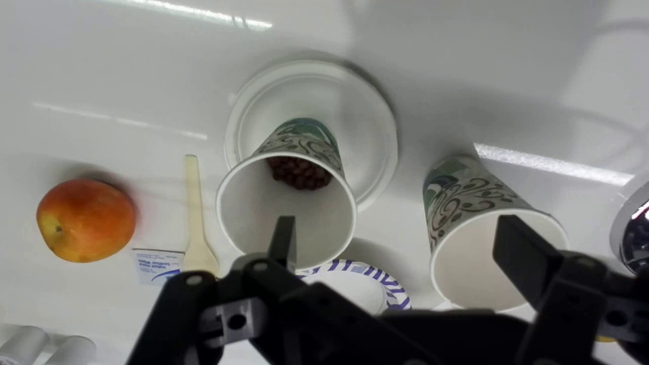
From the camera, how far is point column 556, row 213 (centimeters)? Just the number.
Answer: 35
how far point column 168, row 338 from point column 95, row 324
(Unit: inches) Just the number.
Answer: 18
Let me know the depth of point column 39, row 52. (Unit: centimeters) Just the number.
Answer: 30
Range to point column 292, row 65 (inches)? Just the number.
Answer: 11
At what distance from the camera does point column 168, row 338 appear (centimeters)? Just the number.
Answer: 9
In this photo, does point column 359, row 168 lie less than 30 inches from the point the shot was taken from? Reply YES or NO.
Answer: YES
